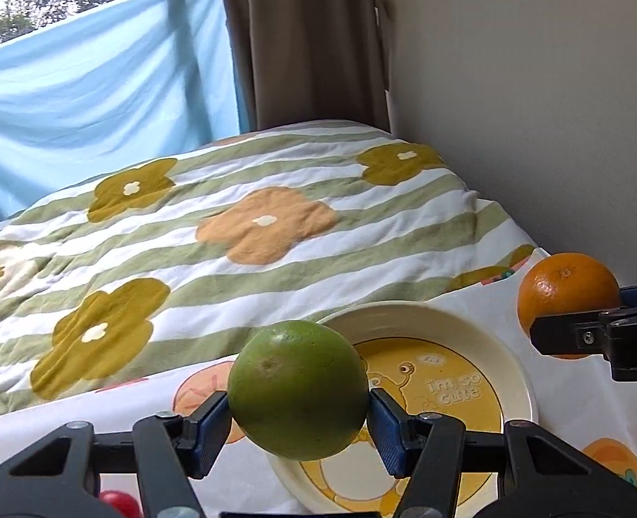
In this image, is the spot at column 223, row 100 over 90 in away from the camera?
no
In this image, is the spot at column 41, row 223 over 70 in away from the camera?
no
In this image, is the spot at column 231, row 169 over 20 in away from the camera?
yes
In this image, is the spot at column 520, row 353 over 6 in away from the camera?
yes
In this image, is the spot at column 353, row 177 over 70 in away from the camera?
no
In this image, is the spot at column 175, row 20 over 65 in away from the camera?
no
